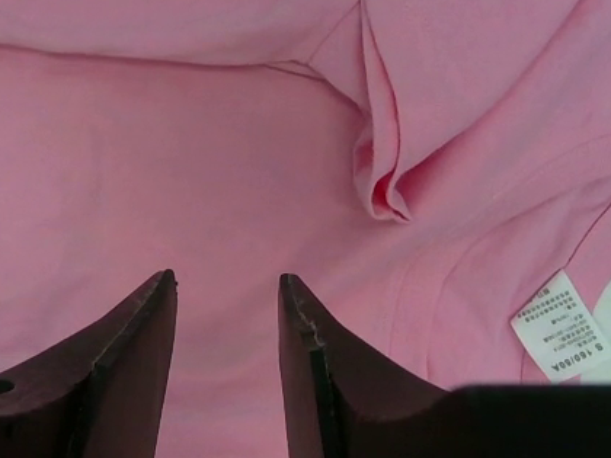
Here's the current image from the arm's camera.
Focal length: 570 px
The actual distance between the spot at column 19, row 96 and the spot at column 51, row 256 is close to 8 cm.
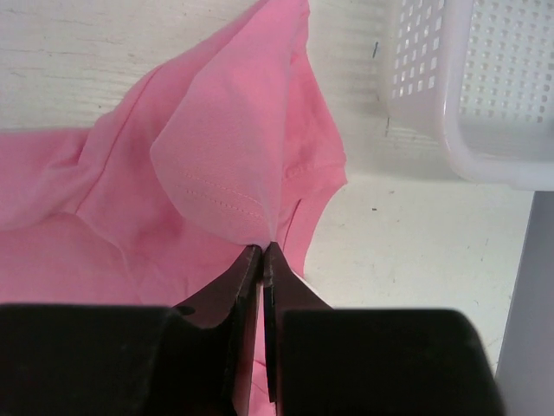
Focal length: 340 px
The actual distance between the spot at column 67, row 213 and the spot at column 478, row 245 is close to 36 cm.
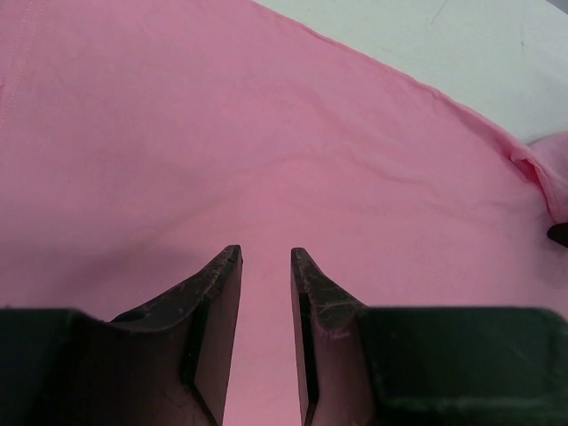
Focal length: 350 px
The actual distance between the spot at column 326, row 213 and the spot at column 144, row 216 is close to 13 cm.
